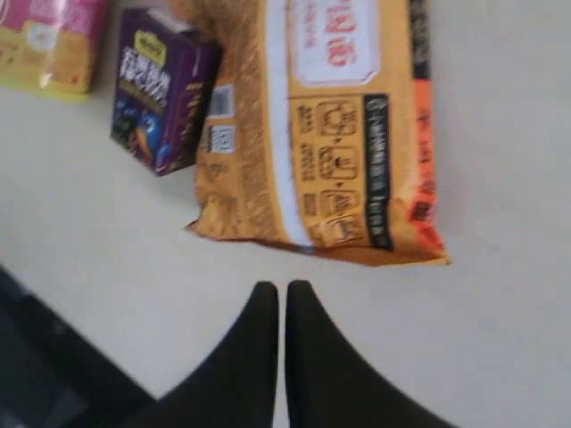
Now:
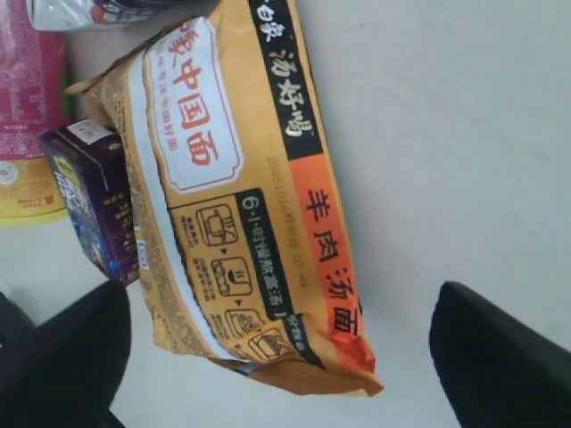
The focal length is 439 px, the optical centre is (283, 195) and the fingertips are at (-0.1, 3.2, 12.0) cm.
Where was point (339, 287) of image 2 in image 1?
[427, 185]
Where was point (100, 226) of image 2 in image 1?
[172, 108]
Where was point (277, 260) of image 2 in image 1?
[388, 153]
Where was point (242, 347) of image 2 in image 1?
[319, 227]
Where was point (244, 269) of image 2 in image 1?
[353, 158]
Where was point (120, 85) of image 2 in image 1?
out of view
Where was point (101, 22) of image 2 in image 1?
out of view
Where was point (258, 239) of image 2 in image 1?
[375, 135]
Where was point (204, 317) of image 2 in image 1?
[295, 196]
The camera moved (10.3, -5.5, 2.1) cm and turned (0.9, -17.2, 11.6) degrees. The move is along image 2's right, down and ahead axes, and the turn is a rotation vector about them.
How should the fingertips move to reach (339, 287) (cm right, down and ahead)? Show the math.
In image 1: (427, 185)
Lens distortion: small
Corrected for the turn = (427, 185) rotated by (-0.9, 17.2, -11.6) degrees = (588, 143)
Disparity in x = 588 − 339 = 249 px
Pixels from centre = 588 − 283 = 305 px
Depth = (focal length × move right − pixels from centre × move ahead) / disparity = (439 × 10.3 − 305 × 2.1) / 249 = (4521.7 − 640.5) / 249 = 3881.2 / 249 = 15.6 cm
Right of the camera = (x − centre x) × depth / focal length = (339 − 283) × 15.6 / 439 = 2.0 cm
Down from the camera = (y − centre y) × depth / focal length = (287 − 195) × 15.6 / 439 = 3.3 cm
From the fingertips = (right, down, depth) − fingertips = (2.0, 3.3, 15.6) − (-0.1, 3.2, 12.0) = (2.1, 0.1, 3.6) cm
Between the fingers? no
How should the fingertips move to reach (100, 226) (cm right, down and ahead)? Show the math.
In image 1: (172, 108)
Lens distortion: small
Corrected for the turn = (172, 108) rotated by (-0.9, 17.2, -11.6) degrees = (291, 128)
Disparity in x = 291 − 100 = 191 px
Pixels from centre = 291 − 283 = 8 px
Depth = (focal length × move right − pixels from centre × move ahead) / disparity = (439 × 10.3 − 8 × 2.1) / 191 = (4521.7 − 16.8) / 191 = 4504.9 / 191 = 23.6 cm
Right of the camera = (x − centre x) × depth / focal length = (100 − 283) × 23.6 / 439 = -9.8 cm
Down from the camera = (y − centre y) × depth / focal length = (226 − 195) × 23.6 / 439 = 1.7 cm
From the fingertips = (right, down, depth) − fingertips = (-9.8, 1.7, 23.6) − (-0.1, 3.2, 12.0) = (-9.7, -1.5, 11.6) cm
Between the fingers? no
